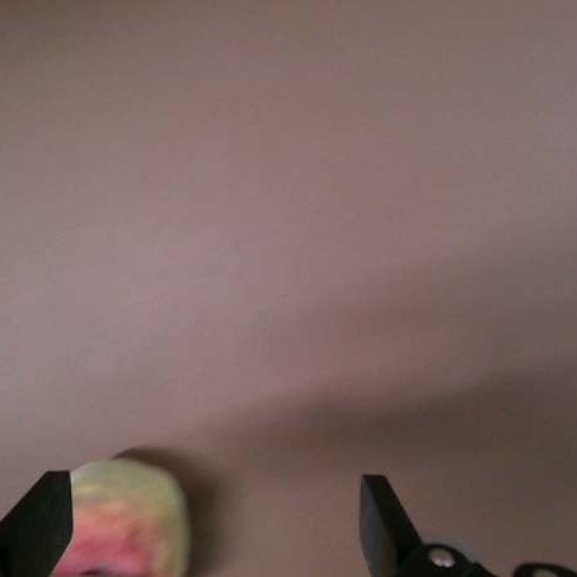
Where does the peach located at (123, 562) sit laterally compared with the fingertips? left: 0.045 metres
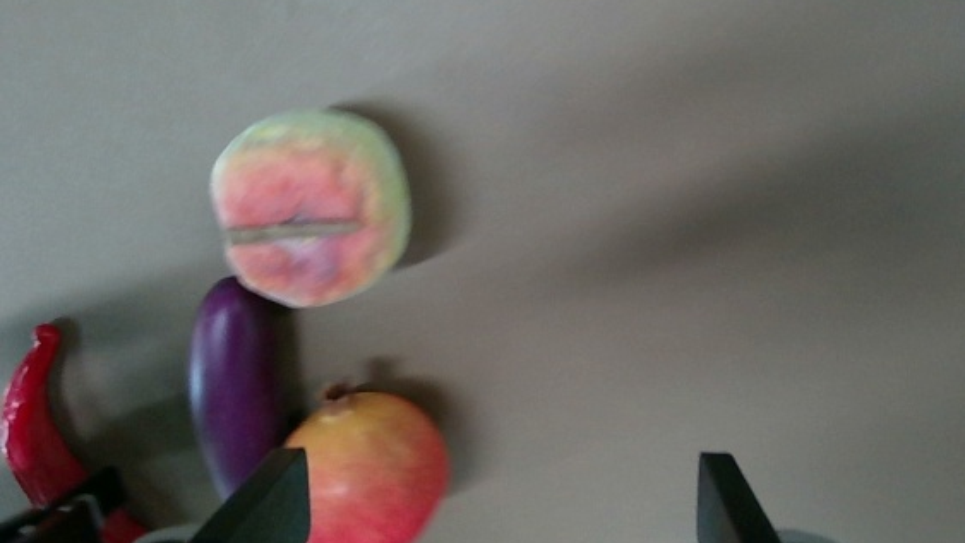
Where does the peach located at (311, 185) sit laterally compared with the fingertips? left: 0.078 metres
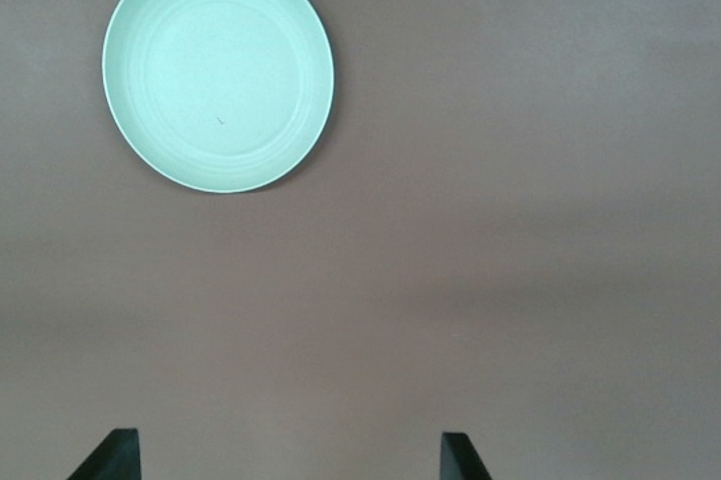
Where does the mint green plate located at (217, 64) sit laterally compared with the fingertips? left: 0.098 metres
